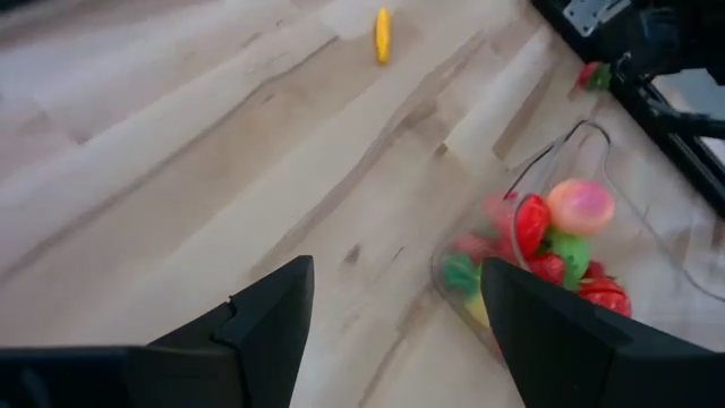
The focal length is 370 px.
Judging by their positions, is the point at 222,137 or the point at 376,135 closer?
the point at 222,137

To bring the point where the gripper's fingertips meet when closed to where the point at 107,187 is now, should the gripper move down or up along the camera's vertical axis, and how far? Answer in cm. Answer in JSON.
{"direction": "up", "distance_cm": 3.2}

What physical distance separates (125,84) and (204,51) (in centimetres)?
6.4

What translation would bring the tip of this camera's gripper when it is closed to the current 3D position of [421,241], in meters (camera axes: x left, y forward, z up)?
(-0.038, 0.208, -0.011)

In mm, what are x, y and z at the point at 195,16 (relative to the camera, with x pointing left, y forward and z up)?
(137, 293, 154)

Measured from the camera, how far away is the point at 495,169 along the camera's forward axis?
38.5 cm

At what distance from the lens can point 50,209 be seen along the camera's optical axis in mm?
214

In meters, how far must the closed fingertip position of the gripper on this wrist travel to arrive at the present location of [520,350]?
0.039

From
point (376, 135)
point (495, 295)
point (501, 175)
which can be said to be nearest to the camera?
point (495, 295)

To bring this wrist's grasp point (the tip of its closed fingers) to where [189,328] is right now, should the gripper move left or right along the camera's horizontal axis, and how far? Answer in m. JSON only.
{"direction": "left", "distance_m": 0.041}

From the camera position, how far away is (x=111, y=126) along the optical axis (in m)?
0.242

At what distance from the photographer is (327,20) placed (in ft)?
1.150

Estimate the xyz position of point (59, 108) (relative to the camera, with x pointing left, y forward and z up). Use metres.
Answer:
(0.196, 0.232, 0.064)

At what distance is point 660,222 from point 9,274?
0.657 metres

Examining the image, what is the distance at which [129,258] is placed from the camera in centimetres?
22.4

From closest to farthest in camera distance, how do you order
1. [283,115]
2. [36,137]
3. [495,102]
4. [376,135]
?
[36,137], [283,115], [376,135], [495,102]

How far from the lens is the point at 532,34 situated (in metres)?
0.499

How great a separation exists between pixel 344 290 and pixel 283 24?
0.785 feet

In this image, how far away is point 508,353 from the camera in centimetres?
9.1

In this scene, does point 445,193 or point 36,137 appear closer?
point 36,137

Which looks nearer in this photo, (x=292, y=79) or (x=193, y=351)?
(x=193, y=351)

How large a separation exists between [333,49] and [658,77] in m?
0.579

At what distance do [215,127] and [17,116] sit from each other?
113 mm

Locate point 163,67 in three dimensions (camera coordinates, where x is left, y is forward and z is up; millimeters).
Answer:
(150, 269, 104)

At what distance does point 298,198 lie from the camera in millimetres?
283

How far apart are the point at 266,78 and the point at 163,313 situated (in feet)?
0.636

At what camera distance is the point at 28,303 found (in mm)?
198
